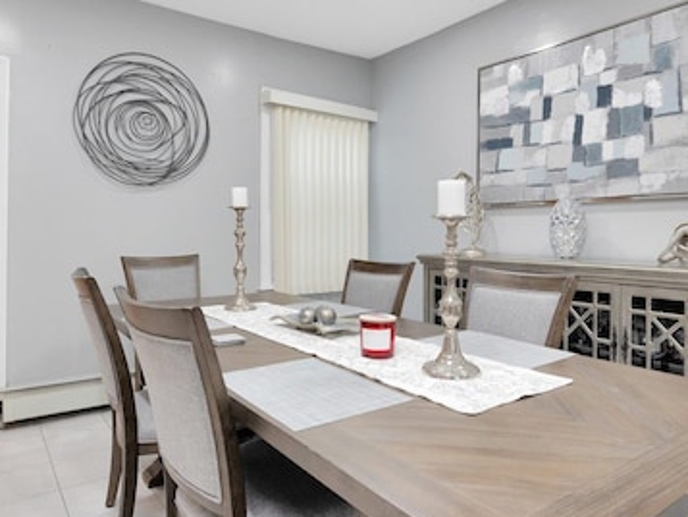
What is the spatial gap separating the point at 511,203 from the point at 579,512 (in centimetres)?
272

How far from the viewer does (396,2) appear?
3.27 m

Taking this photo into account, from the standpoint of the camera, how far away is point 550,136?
9.94ft

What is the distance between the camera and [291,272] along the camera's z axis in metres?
3.94

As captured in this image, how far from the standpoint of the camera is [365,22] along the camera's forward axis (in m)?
3.58

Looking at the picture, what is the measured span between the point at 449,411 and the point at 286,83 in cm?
330

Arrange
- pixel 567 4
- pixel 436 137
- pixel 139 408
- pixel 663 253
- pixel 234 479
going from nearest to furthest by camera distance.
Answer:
pixel 234 479 < pixel 139 408 < pixel 663 253 < pixel 567 4 < pixel 436 137

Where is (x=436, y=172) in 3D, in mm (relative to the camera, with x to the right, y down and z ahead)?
(684, -643, 3820)

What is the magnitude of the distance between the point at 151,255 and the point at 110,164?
626 mm

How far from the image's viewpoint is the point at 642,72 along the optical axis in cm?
260

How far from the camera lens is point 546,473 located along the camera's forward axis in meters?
0.87

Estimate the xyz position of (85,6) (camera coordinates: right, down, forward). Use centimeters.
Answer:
(-156, -153, 306)

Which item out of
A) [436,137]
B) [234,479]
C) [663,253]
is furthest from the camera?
[436,137]

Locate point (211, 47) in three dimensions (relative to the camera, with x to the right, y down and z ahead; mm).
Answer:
(-927, -1474, 3539)

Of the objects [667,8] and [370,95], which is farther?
[370,95]

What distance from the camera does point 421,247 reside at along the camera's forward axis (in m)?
3.97

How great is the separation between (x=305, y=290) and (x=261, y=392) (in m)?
2.74

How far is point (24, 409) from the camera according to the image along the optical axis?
291 cm

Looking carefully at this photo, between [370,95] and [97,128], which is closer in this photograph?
[97,128]

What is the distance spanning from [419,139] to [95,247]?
7.90ft

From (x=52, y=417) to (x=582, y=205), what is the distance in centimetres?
330

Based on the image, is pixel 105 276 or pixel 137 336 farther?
pixel 105 276

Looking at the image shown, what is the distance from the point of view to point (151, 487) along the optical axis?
230 cm
